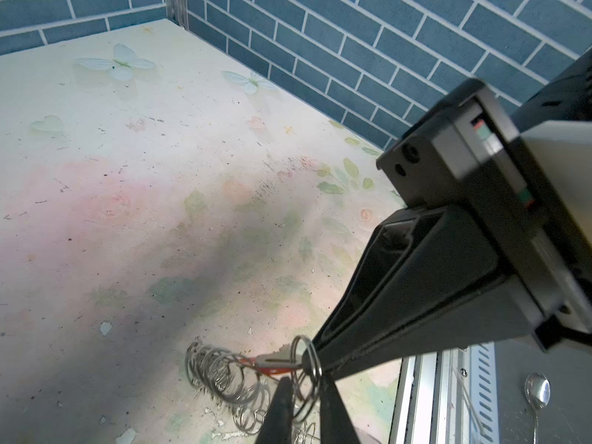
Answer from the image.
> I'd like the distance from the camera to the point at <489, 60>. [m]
Maybe 0.439 meters.
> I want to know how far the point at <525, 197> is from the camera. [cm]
It's about 6.8 centimeters away.
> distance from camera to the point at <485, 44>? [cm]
About 43.1 centimeters from the camera.
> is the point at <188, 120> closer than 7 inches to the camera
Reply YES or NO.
NO
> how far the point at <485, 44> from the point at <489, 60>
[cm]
Close to 2.6 centimeters.
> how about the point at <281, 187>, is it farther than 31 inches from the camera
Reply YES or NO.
NO
